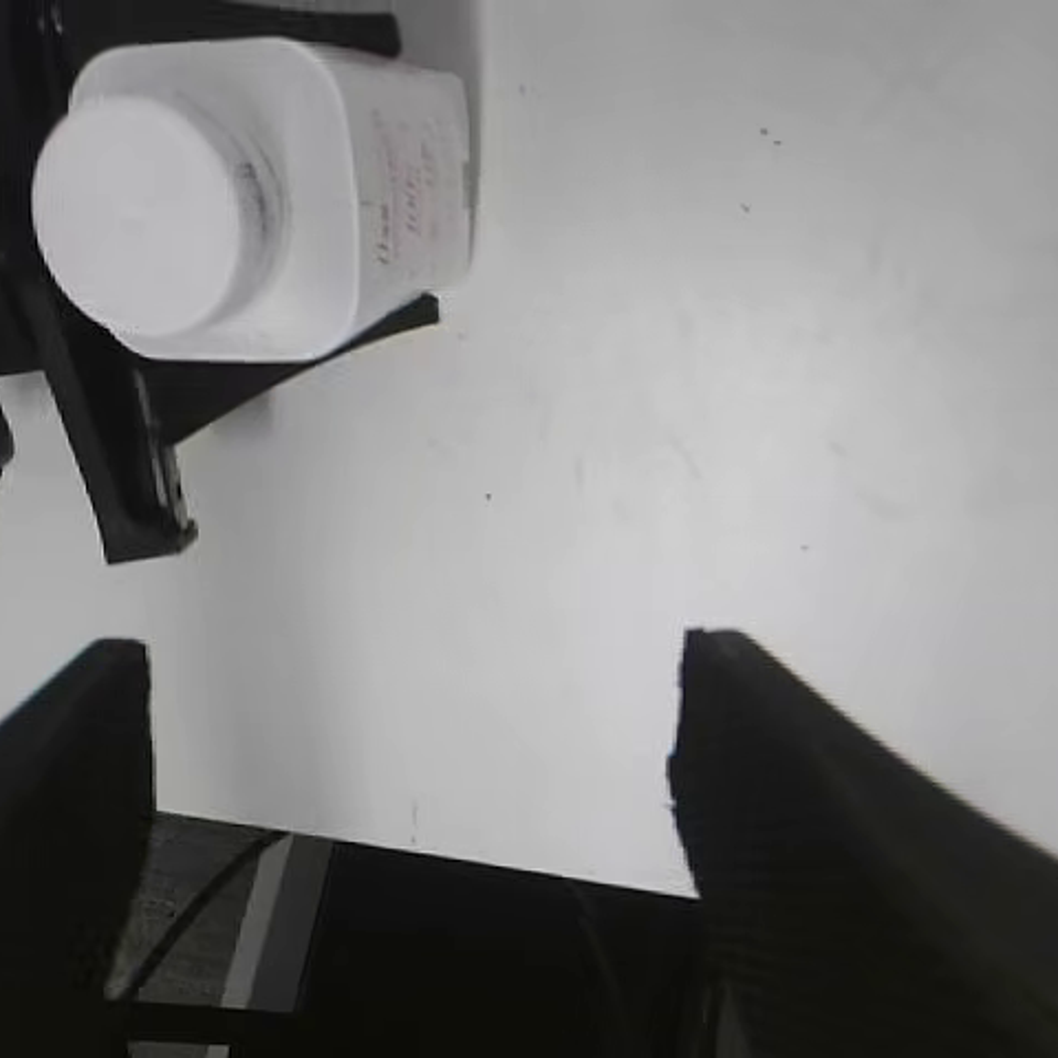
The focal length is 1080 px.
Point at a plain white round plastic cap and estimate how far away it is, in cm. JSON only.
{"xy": [139, 210], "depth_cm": 17.7}
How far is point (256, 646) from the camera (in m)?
0.351
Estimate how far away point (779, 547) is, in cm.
29.0
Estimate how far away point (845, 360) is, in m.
0.269
